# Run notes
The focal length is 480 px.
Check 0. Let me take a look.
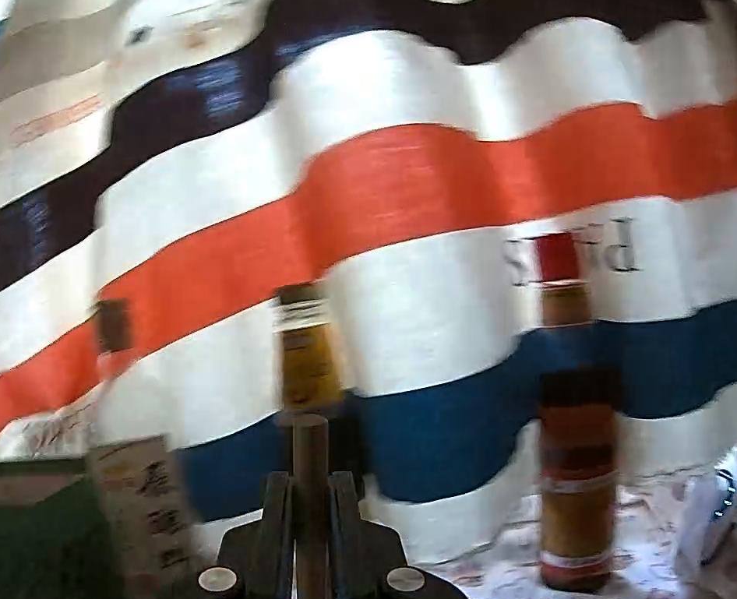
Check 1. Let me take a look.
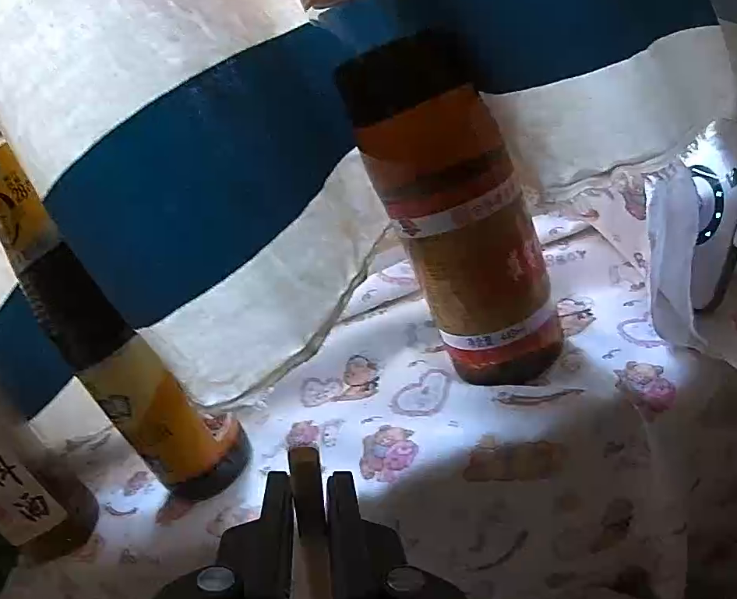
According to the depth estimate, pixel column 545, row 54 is 15.6 centimetres from the camera.
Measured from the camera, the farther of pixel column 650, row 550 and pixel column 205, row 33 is pixel column 650, row 550.
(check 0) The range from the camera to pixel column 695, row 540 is 26.2 centimetres.
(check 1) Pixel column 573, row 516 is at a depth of 21.0 centimetres.
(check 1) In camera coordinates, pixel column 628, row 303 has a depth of 23.1 centimetres.
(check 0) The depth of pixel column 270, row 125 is 31.2 centimetres.
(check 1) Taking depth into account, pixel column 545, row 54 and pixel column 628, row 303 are 13.9 centimetres apart.
